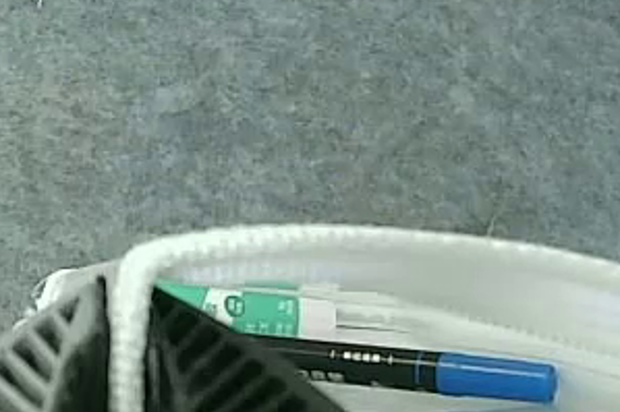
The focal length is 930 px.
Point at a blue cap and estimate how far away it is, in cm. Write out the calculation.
Location: (494, 381)
Endpoints: (436, 372), (555, 383)
Size in pixels = sqrt((555 - 436)**2 + (383 - 372)**2) = 120 px
True size ~ 2.2 cm
Distance from the camera = focal length * true size / size in pixels = 930 * 2.2 / 120 = 17.1 cm
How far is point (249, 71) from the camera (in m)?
0.382
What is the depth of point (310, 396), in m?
0.108
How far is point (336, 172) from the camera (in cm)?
37.0
